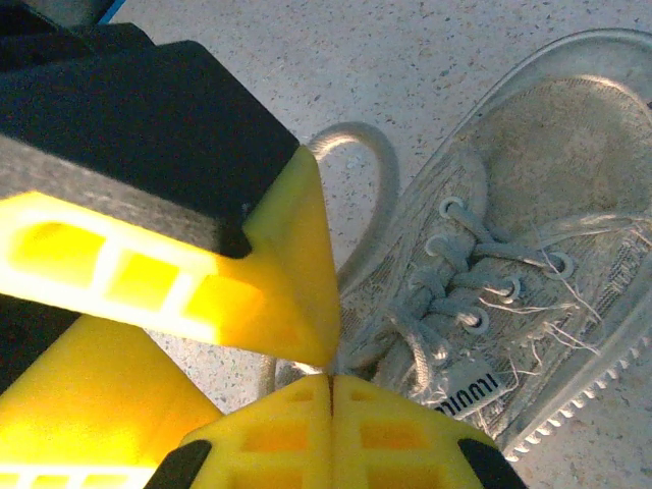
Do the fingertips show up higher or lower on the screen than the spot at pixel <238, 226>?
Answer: lower
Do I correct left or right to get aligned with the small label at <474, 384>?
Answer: right
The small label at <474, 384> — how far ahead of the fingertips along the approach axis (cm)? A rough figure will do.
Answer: 2 cm
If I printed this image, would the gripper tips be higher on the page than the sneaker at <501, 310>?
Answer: no
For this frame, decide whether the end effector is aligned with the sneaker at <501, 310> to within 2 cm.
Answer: no
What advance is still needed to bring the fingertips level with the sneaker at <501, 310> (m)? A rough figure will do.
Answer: 0.03 m
